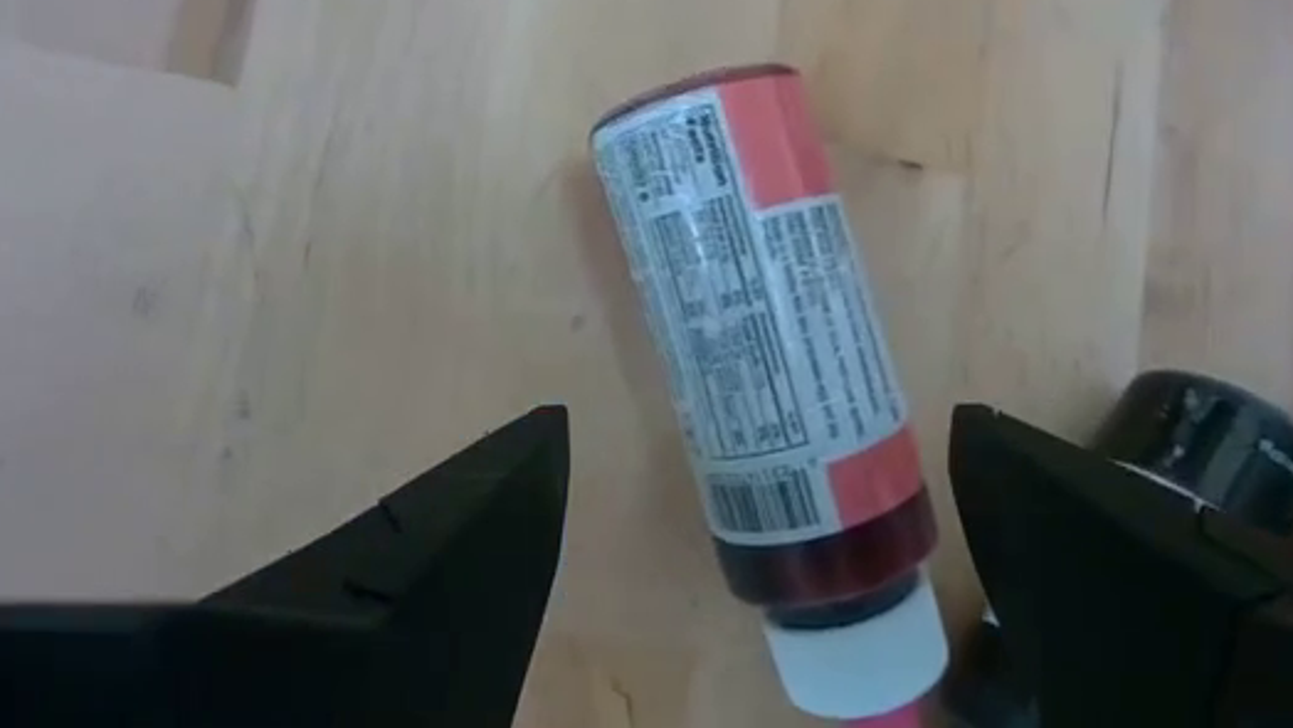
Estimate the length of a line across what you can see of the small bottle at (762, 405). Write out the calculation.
Real size ≈ 3.3 cm
Opposite edges: (681, 431), (893, 365)
Size in pixels = sqrt((893 - 681)^2 + (431 - 365)^2) = 222 px
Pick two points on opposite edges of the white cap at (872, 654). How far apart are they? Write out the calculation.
Real size ≈ 2.6 cm
Opposite edges: (783, 684), (942, 631)
Size in pixels = sqrt((942 - 783)^2 + (684 - 631)^2) = 168 px
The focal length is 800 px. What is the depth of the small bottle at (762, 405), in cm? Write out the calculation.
Distance from the camera = focal length * real size / size in pixels = 800 * 3.3 / 222 = 11.9 cm
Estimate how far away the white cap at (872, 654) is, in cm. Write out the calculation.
Distance from the camera = focal length * real size / size in pixels = 800 * 2.6 / 168 = 12.4 cm
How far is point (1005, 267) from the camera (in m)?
0.16
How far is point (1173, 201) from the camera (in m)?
0.18
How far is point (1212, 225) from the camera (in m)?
0.18
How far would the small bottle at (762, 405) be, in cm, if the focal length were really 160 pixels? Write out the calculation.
Distance from the camera = focal length * real size / size in pixels = 160 * 3.3 / 222 = 2.4 cm
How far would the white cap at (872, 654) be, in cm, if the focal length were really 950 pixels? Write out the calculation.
Distance from the camera = focal length * real size / size in pixels = 950 * 2.6 / 168 = 14.7 cm
